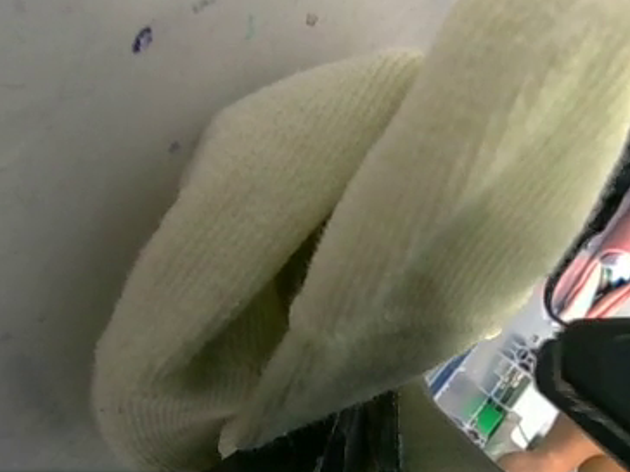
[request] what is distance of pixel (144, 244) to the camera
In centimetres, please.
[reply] Seen from the camera, pixel (144, 244) lies at a depth of 7.4 cm.
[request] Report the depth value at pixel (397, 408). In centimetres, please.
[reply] Measured from the camera, pixel (397, 408) is 10.1 cm away.
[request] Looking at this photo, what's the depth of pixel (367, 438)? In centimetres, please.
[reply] The estimated depth of pixel (367, 438) from the camera is 9.3 cm.
